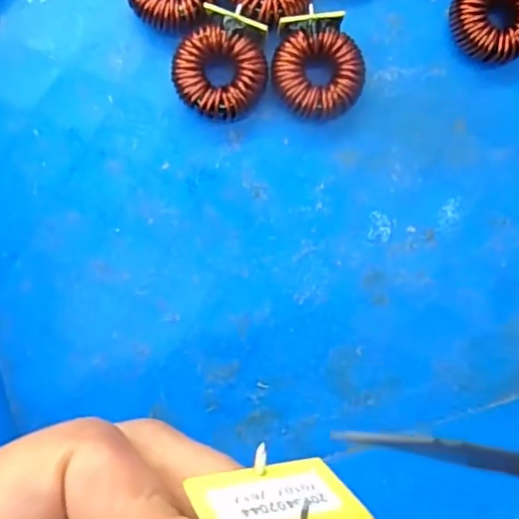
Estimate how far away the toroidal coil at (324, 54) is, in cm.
24.5
